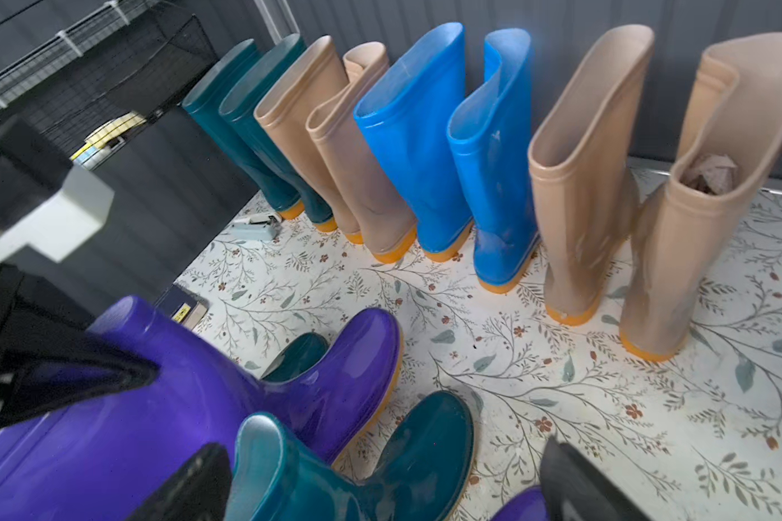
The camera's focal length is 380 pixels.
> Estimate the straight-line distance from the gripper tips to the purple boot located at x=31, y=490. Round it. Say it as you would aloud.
twenty-five centimetres
